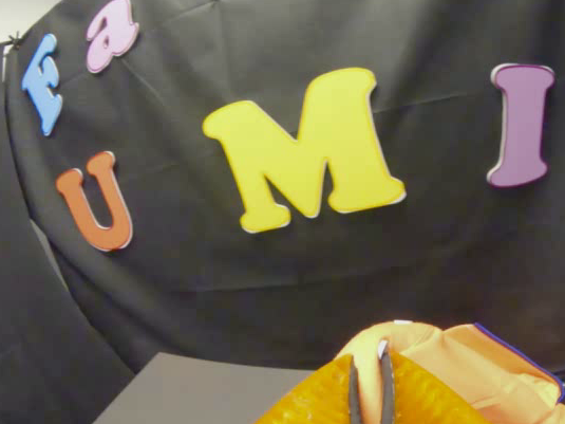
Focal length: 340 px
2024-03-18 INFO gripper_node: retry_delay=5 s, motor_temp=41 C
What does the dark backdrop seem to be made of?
Black fabric
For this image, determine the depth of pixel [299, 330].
0.84 m.
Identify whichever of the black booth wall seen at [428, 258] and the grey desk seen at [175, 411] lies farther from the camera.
The black booth wall.
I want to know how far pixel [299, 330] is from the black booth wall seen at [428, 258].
0.40 m.
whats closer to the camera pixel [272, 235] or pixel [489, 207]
Pixel [489, 207].
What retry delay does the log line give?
The log line gives a retry delay of 5 s.
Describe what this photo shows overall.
Large colourful letters, F, a, U, M and I, are fixed to a black backdrop that fills most of the view. At the bottom there is a plain grey surface and a peach-orange item with a dark blue edge. Orange gripper fingers reach in from the bottom edge.
